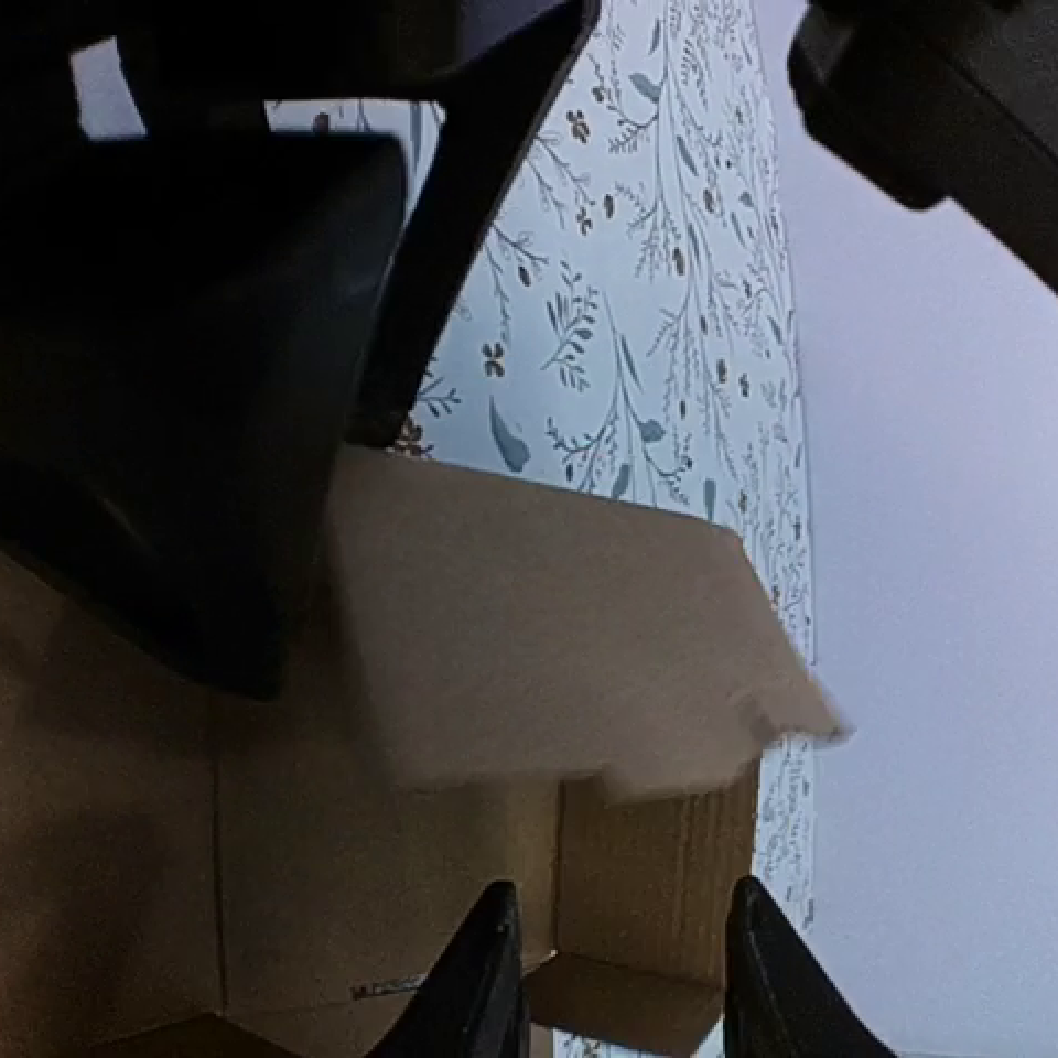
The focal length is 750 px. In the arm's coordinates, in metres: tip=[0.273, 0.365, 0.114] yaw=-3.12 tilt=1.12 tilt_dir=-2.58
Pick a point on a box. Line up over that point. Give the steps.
Box: at (157, 869)
Spot straight below the gripper: (209, 782)
Error right in the picture ≈ -0.016 m
Error up in the picture ≈ -0.018 m
Picture right, in the arm's axes = (cos(yaw), sin(yaw)) = (cos(-3.12), sin(-3.12)) = (-1.000, -0.022)
Picture up, in the arm's axes = (-sin(yaw), cos(yaw)) = (0.022, -1.000)
Move = error right × picture right + error up × picture up = -0.016 × (-1.000, -0.022) + (-0.018) × (0.022, -1.000) = (0.016, 0.018) m
Goal = tip + move = (0.273, 0.365) + (0.016, 0.018) = (0.289, 0.383) m
Length of the move = √(0.016² + 0.018²) = 0.024 m
Lined up before moving (within 0.02 m)? 0.024 ≥ 0.02, so no
